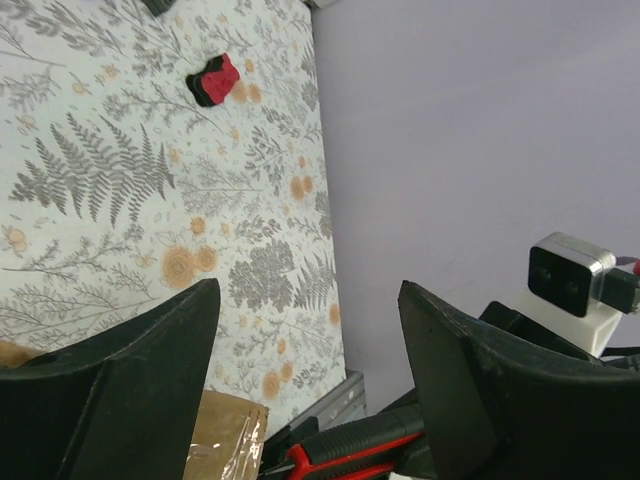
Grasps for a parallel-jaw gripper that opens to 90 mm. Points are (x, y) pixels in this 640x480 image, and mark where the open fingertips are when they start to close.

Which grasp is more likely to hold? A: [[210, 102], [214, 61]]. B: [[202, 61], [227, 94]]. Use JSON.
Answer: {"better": "B", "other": "too_narrow"}

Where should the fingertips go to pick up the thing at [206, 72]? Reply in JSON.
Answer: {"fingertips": [[198, 60], [225, 101]]}

